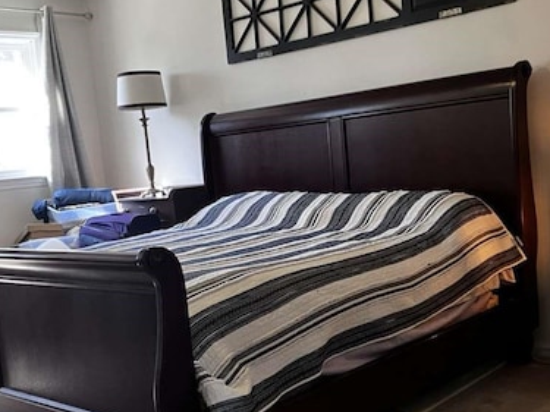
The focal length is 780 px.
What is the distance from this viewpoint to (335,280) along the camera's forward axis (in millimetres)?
2613

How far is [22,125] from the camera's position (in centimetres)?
530

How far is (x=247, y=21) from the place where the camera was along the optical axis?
4567mm

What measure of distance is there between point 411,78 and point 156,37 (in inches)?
77.6

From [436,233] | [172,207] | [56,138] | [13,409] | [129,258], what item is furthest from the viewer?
[56,138]

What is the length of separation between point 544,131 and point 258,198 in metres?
1.43

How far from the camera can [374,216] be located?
11.3 feet

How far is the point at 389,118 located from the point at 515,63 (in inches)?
24.7

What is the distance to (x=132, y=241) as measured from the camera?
11.6 ft

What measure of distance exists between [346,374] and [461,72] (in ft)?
5.86

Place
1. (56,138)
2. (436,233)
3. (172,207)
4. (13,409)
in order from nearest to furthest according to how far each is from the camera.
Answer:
(13,409) < (436,233) < (172,207) < (56,138)

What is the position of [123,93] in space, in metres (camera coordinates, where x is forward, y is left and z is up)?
(4.81, 0.93, 0.69)

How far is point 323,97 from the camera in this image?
4.22 m

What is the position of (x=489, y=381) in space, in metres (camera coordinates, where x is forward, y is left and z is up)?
(3.30, -0.91, -0.75)

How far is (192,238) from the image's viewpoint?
3.55m

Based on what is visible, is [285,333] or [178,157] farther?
[178,157]

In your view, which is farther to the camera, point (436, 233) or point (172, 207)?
point (172, 207)

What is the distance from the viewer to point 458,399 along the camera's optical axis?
3103mm

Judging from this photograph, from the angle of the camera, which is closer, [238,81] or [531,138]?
[531,138]

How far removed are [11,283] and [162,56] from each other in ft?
9.33

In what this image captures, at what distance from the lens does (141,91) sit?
480cm

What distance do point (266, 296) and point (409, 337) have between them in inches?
29.0

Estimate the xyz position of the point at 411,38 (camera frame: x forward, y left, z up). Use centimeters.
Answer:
(388, -66, 81)
